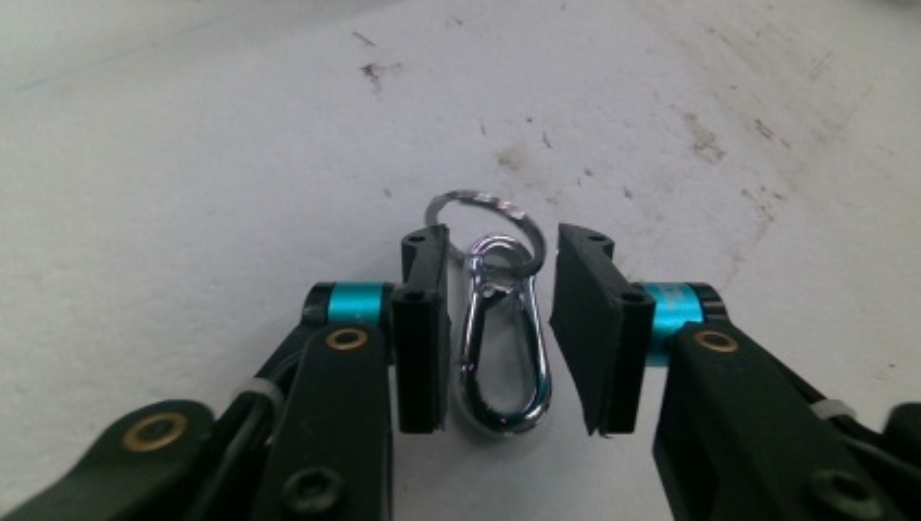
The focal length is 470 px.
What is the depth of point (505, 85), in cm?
15.5
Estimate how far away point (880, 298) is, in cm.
15.4
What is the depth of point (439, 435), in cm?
10.6
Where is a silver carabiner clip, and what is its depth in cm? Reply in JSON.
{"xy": [489, 289], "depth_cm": 10.6}
